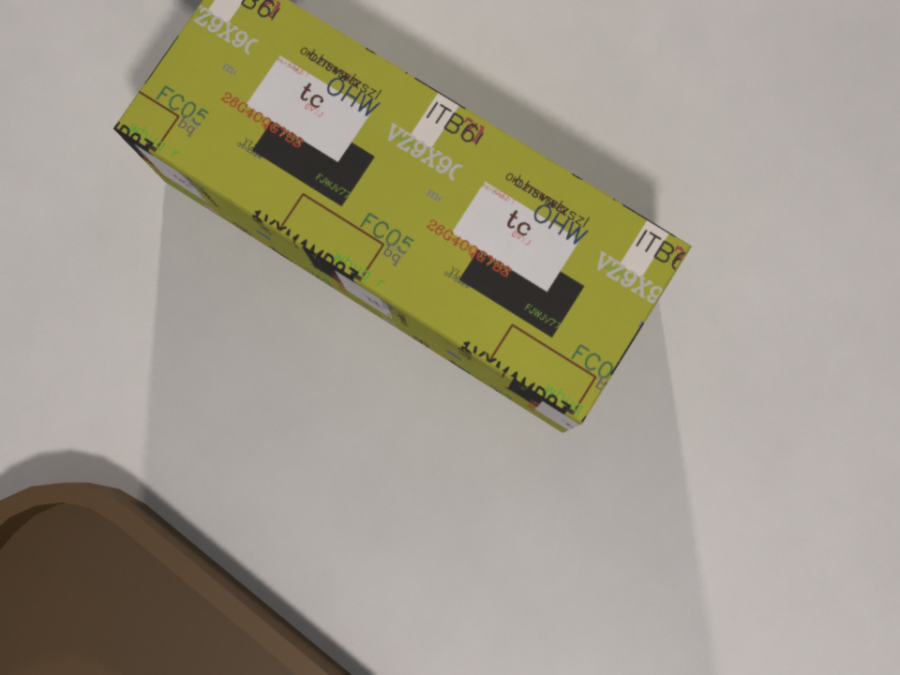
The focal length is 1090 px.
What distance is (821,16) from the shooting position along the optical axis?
466 mm

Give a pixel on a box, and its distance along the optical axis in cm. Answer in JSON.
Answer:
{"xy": [403, 202], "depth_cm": 38.4}

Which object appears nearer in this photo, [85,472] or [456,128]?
[456,128]

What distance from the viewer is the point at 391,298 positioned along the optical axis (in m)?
0.379

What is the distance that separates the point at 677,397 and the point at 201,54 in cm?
22.8

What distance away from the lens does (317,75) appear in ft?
1.281

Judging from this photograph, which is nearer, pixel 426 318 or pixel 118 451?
pixel 426 318

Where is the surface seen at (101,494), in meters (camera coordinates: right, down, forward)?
(-0.132, 0.060, 0.414)

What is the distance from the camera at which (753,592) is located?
43.5 centimetres

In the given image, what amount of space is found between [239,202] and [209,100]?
0.039 m

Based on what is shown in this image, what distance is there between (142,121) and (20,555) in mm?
182

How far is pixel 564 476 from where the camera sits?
441mm

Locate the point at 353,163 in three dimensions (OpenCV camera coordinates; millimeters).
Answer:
(-34, -62, 386)

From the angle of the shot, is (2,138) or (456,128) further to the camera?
(2,138)

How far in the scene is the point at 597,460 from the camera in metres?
0.442

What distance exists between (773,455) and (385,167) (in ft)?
0.645

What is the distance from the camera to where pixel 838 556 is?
1.432 feet

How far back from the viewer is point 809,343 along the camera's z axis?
44.8 centimetres
